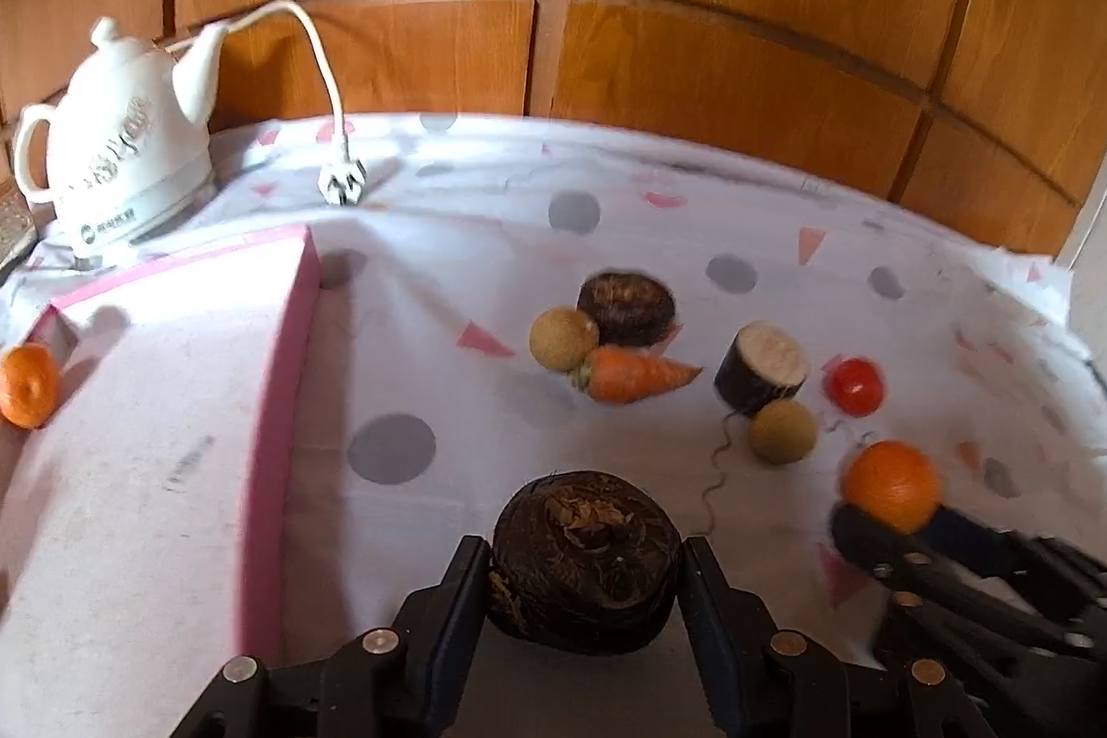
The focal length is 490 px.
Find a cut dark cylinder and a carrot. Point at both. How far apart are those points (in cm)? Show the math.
Cut dark cylinder: at (584, 572), depth ≈ 9.8 cm
Carrot: at (615, 375), depth ≈ 17.8 cm
Offset in the image plane ≈ 4.9 cm
Depth offset = 17.8 − 9.8 = 8.0 cm
Straight-line distance = √(offset in the image plane² + depth offset²) = √(4.9² + 8.0²) = 9.4 cm
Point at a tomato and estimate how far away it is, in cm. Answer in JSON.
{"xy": [853, 386], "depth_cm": 20.3}
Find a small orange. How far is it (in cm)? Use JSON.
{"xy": [893, 483], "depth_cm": 15.3}
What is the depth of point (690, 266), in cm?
27.1
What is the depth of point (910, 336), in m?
0.273
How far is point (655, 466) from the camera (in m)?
0.171
